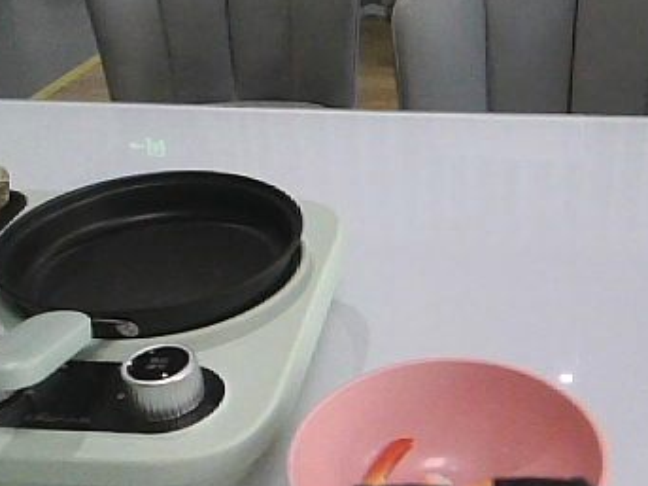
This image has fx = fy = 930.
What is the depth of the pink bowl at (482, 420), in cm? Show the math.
Actual size ≈ 12.8 cm
Edge pixels: (290, 467), (581, 408)
Size in pixels = sqrt((581 - 290)^2 + (467 - 408)^2) = 297 px
Distance from the camera = focal length * actual size / size in pixels = 930 * 12.8 / 297 = 40.1 cm
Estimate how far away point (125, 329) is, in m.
0.451
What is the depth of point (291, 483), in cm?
36.5
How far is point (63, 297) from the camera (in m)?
0.489
